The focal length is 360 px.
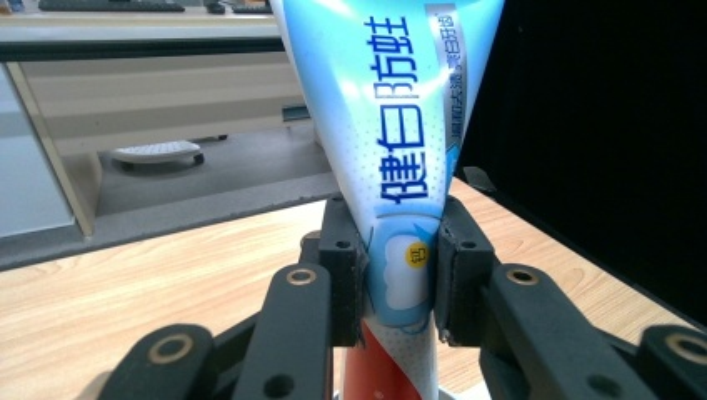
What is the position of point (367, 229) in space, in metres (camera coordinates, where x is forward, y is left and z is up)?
(0.088, -0.003, -0.007)

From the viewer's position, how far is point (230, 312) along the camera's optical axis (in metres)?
0.316

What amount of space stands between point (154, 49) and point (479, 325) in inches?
43.84

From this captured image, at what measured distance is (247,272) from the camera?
35.9cm

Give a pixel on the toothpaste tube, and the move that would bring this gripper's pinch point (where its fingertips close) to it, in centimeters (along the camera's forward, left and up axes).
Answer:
(397, 159), offset (-2.8, -0.1, 1.7)

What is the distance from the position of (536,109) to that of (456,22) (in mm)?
1422

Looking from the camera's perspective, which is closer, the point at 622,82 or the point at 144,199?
the point at 622,82

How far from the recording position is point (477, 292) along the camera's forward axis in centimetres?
7.8

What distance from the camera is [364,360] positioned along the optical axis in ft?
0.311

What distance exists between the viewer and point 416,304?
90mm

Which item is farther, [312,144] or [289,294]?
[312,144]

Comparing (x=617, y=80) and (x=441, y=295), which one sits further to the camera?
(x=617, y=80)

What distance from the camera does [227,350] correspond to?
0.065m

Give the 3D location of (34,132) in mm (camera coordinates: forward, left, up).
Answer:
(1137, 1013, 215)

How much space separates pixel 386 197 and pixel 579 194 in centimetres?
136.6

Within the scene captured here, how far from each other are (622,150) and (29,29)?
5.448 ft

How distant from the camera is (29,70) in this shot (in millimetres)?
1081

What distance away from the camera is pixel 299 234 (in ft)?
1.374
